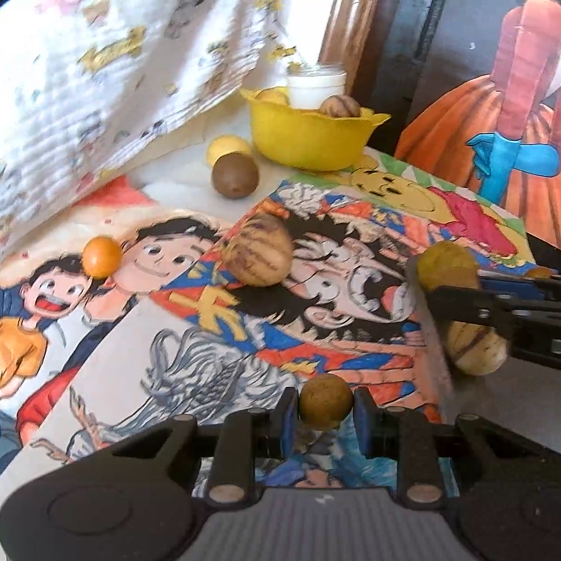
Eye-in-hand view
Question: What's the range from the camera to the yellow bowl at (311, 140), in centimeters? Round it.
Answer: 40cm

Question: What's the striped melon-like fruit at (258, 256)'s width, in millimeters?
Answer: 49mm

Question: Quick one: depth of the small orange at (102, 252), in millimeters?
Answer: 213mm

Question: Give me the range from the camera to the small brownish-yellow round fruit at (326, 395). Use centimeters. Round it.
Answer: 14cm

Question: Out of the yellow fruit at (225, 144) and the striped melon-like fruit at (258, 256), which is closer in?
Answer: the striped melon-like fruit

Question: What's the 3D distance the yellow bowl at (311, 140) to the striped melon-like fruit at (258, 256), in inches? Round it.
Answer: 10in

